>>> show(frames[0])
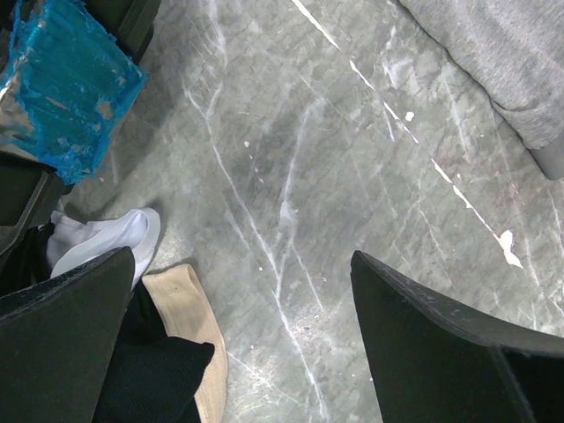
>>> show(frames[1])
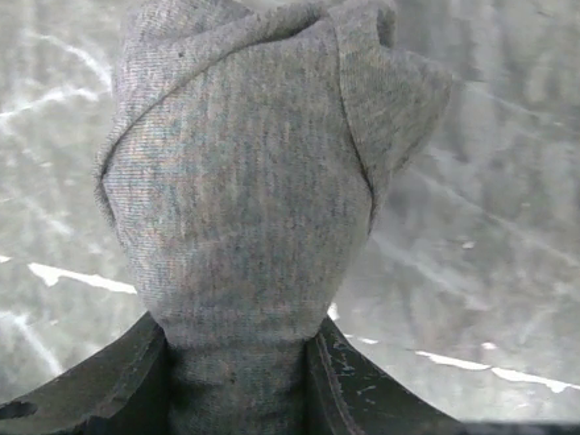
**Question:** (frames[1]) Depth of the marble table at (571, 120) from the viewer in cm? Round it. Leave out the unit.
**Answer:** 18

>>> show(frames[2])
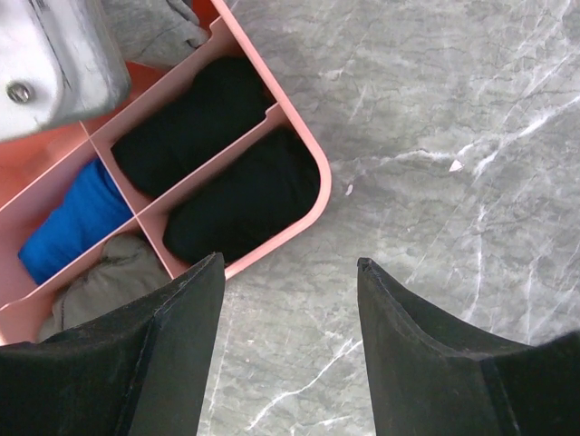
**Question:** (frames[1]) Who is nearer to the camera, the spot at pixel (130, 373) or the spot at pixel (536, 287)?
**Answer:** spot at pixel (130, 373)

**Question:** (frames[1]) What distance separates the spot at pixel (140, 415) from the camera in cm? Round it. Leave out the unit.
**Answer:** 9

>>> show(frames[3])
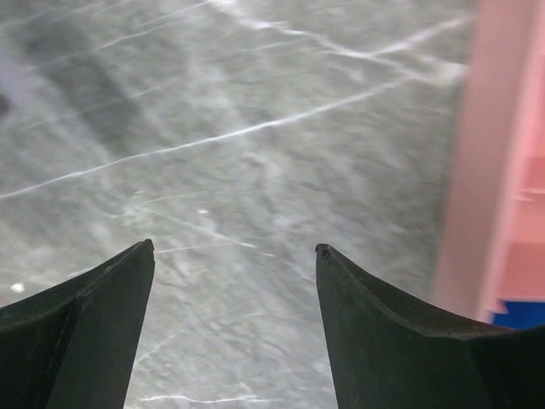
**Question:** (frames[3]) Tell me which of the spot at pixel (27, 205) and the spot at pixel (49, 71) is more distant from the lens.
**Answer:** spot at pixel (27, 205)

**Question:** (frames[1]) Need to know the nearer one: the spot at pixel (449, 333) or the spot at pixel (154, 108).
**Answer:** spot at pixel (154, 108)

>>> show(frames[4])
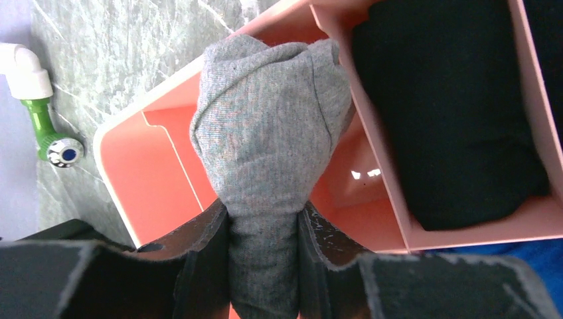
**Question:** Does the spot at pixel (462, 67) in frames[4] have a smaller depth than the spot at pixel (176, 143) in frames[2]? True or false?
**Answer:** true

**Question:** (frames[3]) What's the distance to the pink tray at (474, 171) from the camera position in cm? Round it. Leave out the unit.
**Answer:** 21

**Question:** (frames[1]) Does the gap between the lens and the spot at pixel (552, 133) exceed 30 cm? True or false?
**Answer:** false

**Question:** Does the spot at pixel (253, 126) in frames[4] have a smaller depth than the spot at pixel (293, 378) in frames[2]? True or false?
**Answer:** true

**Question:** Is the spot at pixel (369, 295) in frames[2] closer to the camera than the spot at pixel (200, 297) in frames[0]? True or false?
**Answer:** true

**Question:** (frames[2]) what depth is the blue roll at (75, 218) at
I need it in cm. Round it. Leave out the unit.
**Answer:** 27

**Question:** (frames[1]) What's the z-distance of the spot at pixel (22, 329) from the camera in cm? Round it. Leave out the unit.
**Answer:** 31

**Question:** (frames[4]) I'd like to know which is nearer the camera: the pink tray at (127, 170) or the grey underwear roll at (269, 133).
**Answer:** grey underwear roll

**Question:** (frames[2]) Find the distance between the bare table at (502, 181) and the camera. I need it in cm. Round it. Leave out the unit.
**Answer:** 26

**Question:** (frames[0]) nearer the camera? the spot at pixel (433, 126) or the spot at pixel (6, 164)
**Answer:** spot at pixel (6, 164)

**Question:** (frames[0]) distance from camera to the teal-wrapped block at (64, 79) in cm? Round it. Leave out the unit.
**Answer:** 15

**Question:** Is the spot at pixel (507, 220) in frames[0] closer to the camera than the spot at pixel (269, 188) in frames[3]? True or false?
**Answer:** false

